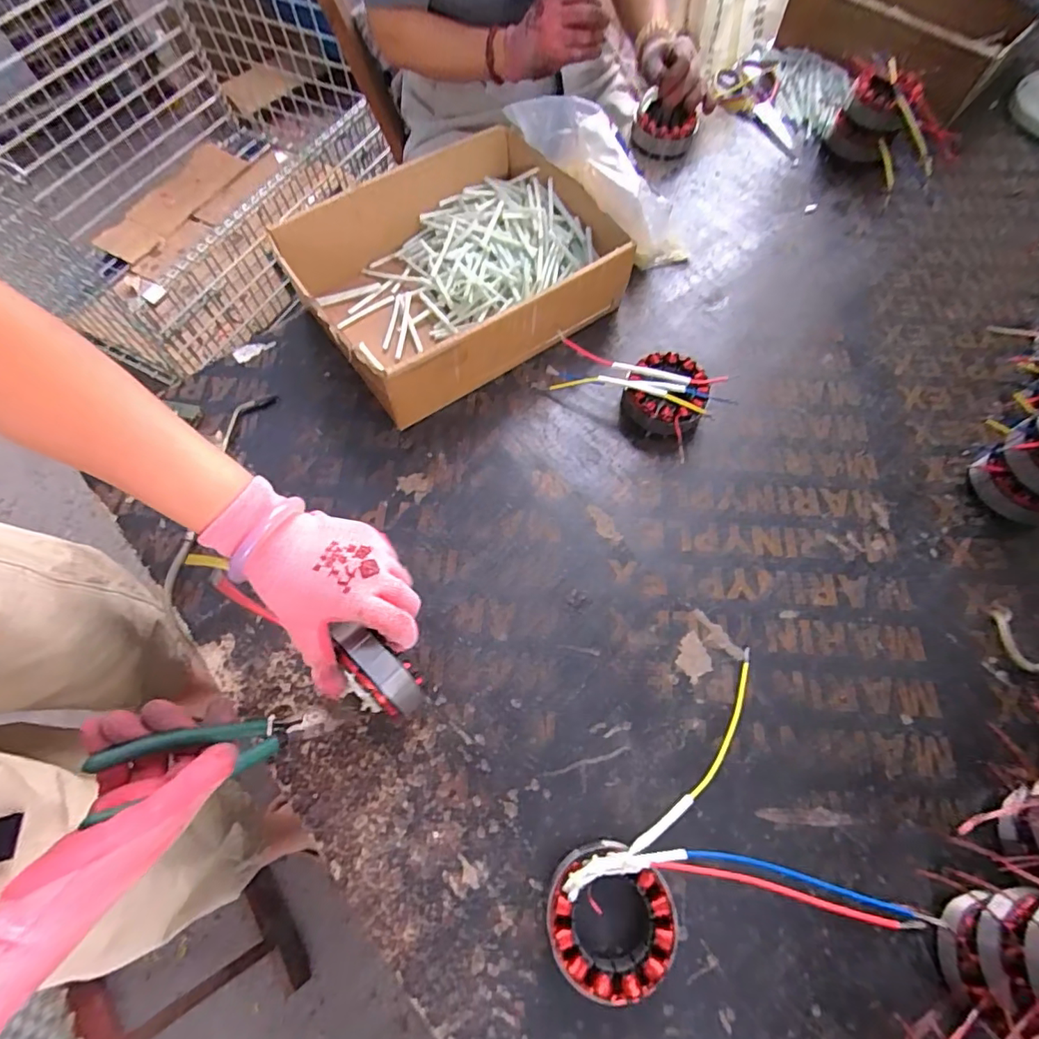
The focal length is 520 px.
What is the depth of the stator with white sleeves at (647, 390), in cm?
56.1
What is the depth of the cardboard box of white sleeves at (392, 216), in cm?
59.4
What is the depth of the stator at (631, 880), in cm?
37.0
